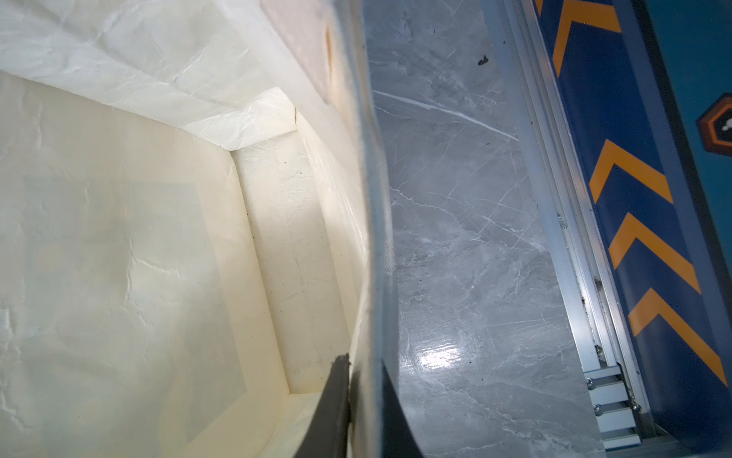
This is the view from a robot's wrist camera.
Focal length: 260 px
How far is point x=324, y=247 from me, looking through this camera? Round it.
Close to 34cm.

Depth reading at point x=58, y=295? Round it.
18cm.

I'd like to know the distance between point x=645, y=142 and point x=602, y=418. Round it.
I get 31cm.

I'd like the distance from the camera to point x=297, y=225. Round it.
Roughly 35cm from the viewpoint.

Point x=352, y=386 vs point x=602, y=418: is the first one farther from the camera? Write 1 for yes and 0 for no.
0

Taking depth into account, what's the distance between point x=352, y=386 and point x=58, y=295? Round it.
They're about 24cm apart.

